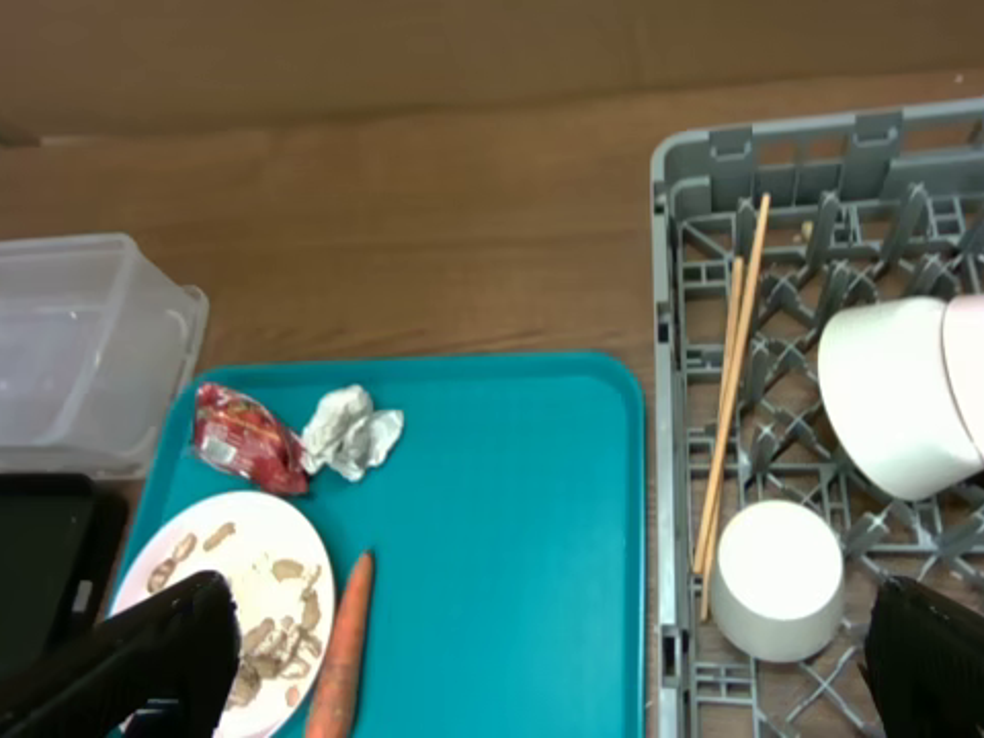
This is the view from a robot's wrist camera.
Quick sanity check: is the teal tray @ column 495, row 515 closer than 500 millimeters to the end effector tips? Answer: yes
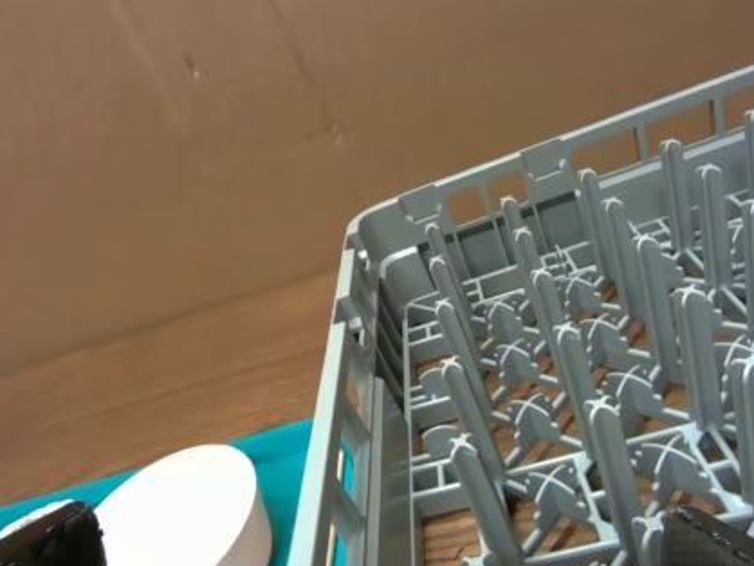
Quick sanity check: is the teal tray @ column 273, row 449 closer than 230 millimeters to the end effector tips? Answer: no
